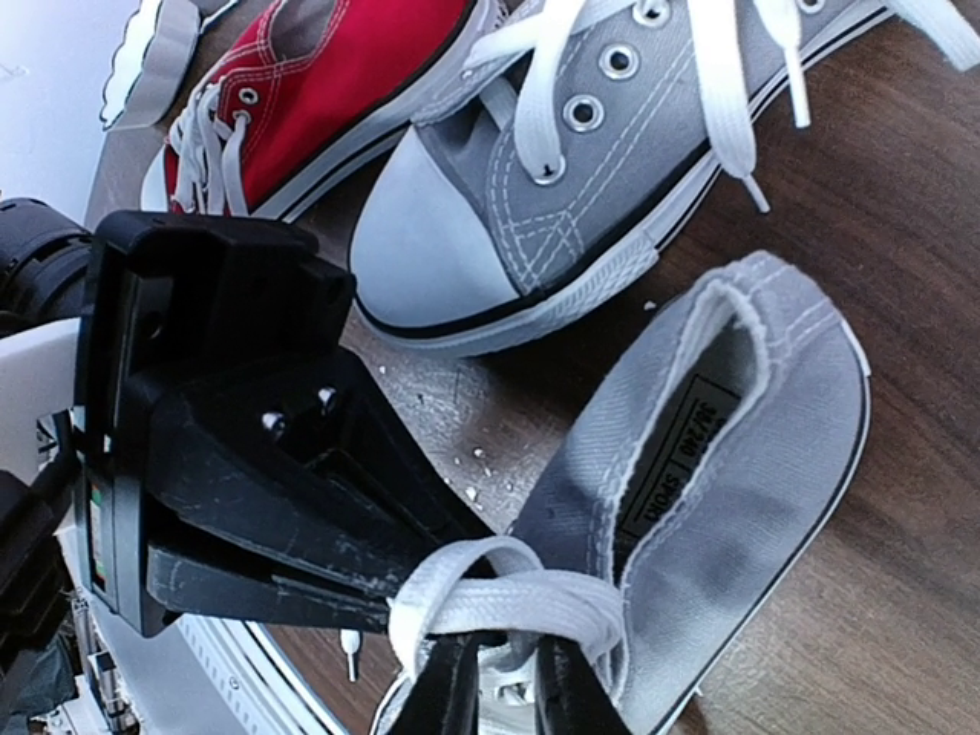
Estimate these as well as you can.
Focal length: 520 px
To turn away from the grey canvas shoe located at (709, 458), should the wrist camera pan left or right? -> left
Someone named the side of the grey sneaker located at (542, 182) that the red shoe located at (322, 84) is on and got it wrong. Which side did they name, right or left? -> right
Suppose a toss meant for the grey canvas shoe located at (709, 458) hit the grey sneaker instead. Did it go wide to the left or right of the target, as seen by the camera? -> left
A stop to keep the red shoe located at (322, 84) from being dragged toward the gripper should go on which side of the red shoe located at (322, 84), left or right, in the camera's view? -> right
